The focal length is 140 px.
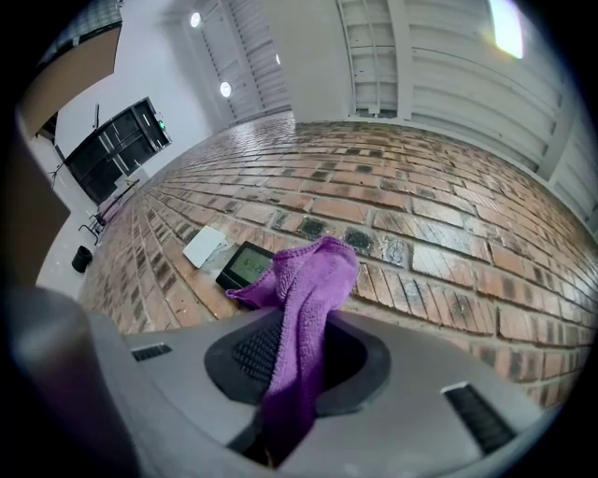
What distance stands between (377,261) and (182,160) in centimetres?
284.3

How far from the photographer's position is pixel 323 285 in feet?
0.323

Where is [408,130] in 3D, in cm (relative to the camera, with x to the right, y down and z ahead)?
(57.2, -56.2, 52.3)

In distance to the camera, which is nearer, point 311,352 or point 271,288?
point 311,352

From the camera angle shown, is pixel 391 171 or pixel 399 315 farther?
pixel 391 171

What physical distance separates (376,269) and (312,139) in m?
0.648

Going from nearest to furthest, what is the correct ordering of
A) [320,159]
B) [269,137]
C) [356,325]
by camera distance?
[356,325] → [320,159] → [269,137]

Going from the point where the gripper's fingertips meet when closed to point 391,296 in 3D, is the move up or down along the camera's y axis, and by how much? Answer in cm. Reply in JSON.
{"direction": "down", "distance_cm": 2.2}

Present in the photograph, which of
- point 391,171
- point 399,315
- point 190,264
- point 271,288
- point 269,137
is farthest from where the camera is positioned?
point 269,137

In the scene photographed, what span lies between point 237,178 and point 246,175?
0.034 meters

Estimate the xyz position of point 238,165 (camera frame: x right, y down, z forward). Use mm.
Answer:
(-280, -328, 579)

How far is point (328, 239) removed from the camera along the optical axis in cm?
11.1

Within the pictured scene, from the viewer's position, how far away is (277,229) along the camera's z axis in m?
0.268

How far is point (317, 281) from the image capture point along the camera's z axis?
9.9cm

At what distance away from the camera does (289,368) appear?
0.229 ft

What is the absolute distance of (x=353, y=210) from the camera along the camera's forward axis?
0.256 meters

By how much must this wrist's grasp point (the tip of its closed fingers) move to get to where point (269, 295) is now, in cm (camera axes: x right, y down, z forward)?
(-1.8, -0.4, 0.6)

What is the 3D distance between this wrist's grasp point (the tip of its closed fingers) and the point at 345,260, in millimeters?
56

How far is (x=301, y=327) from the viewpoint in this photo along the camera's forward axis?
0.264ft

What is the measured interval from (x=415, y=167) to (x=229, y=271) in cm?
51.5

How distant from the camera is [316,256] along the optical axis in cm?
10.4

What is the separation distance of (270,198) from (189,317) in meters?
0.305

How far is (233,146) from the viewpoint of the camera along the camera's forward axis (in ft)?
3.193

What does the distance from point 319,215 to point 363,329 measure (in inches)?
8.77

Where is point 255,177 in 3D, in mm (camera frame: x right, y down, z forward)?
(-148, -198, 440)

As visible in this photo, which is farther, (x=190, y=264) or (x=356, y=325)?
(x=190, y=264)

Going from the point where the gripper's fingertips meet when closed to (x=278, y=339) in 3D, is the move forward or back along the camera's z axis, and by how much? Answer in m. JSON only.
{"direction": "back", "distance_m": 0.026}
